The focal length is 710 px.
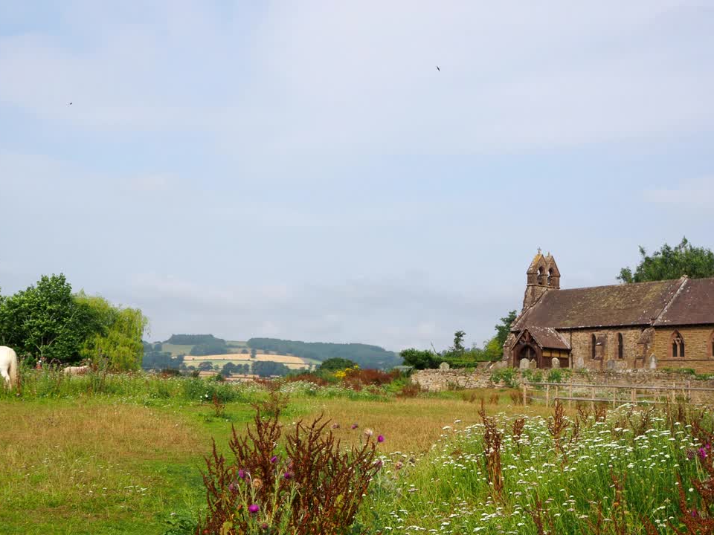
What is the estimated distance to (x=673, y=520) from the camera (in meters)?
6.57

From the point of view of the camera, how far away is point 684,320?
50987 mm

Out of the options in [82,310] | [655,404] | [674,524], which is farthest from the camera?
[82,310]

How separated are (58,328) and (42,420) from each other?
34.8m

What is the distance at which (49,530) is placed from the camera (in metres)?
7.65

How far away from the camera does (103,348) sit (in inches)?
2114

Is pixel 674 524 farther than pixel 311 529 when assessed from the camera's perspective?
Yes

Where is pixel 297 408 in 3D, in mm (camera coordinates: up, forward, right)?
(-4108, 20563, -1751)

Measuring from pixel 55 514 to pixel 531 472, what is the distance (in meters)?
5.65

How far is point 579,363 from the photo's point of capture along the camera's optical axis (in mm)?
55288

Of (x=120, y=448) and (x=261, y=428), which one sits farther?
(x=120, y=448)

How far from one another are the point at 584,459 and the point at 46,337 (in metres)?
45.9

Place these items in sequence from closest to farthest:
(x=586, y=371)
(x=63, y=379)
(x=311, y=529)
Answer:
(x=311, y=529), (x=63, y=379), (x=586, y=371)

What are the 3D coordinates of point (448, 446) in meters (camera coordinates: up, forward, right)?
(-2.76, 11.02, 1.41)

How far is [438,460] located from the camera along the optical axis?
32.4 feet

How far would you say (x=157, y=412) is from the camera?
1775cm

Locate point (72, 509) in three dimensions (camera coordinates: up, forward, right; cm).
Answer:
(-295, 846, -346)

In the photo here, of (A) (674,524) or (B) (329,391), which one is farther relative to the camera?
(B) (329,391)

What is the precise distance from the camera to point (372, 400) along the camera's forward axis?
2720 cm

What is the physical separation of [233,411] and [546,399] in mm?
10603

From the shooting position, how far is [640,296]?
56.1 meters

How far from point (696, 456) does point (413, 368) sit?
131 feet

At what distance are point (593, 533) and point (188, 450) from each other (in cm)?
840
